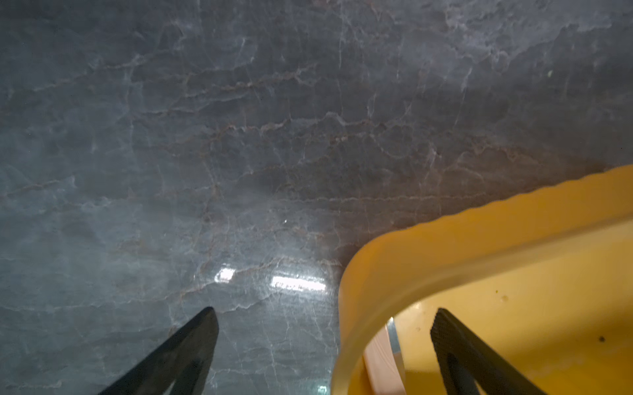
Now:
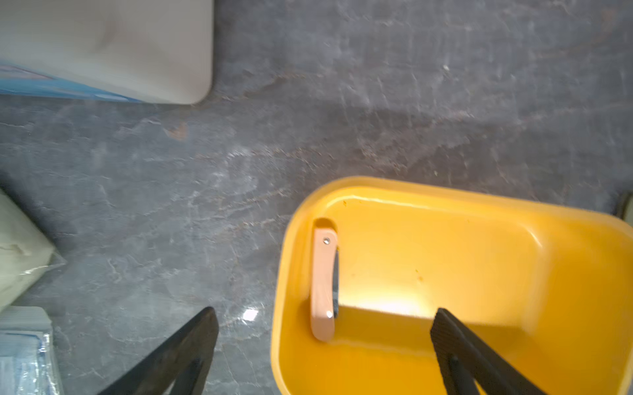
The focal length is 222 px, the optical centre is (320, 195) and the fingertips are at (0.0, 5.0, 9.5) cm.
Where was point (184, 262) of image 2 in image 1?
[121, 187]
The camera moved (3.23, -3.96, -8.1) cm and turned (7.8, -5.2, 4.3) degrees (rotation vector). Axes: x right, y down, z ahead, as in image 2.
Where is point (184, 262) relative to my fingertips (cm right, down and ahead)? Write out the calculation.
In image 1: (121, 187)
Lens distortion: small, but non-square pixels can throw off triangulation
Depth by eye ≈ 21.1 cm
Right of the camera ≈ -13.0 cm
Down from the camera ≈ 6.0 cm
From the fingertips = (right, down, depth) - fingertips = (-13.0, 6.0, 21.1) - (0.0, 5.0, 9.5) = (-13.0, 1.0, 11.6) cm
Between the fingers? no
